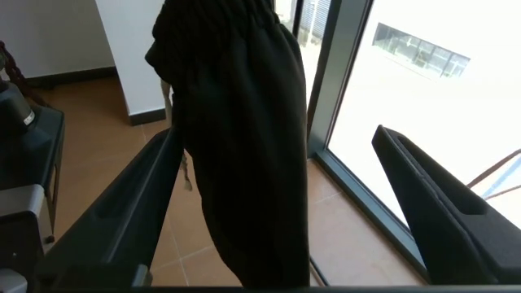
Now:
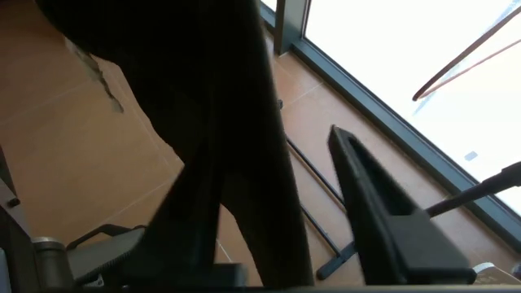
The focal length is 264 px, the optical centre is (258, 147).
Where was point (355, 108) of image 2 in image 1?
[372, 223]
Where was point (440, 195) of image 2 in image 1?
out of view
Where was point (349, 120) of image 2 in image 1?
[365, 234]
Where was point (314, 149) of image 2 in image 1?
[327, 258]
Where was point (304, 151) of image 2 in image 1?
[316, 258]
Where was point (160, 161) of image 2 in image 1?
[169, 240]
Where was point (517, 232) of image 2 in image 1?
out of view
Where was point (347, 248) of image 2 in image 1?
out of view
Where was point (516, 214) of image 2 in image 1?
out of view
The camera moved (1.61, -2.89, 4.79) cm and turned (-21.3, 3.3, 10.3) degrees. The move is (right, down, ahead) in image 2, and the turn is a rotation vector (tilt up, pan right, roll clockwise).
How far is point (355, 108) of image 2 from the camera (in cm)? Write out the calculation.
In image 1: (372, 223)
Lens distortion: small
Corrected for the turn = (372, 223) rotated by (21.3, -3.3, -10.3) degrees = (355, 104)
Parallax in y = 104 − 108 = -4 px, too small to triangulate
Depth ≈ 135.8 cm
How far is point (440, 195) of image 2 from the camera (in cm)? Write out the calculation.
In image 1: out of view, so can't triangulate
Depth ≈ 115.1 cm
